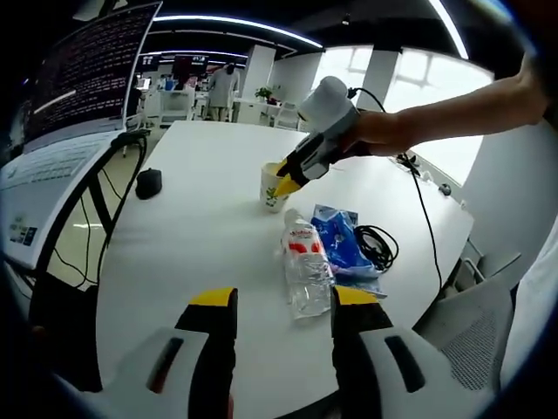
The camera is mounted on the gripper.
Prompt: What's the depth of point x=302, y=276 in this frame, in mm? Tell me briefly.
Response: The distance from the camera to point x=302, y=276 is 209 millimeters.

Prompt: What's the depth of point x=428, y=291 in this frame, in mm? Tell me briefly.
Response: The distance from the camera to point x=428, y=291 is 267 millimeters.

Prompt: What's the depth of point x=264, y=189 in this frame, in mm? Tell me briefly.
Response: The distance from the camera to point x=264, y=189 is 340 millimeters.

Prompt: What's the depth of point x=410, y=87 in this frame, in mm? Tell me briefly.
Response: The distance from the camera to point x=410, y=87 is 1944 millimeters.

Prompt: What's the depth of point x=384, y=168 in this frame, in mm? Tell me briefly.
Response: The distance from the camera to point x=384, y=168 is 1039 millimeters.

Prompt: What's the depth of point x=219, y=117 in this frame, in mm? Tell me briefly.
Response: The distance from the camera to point x=219, y=117 is 2516 millimeters.

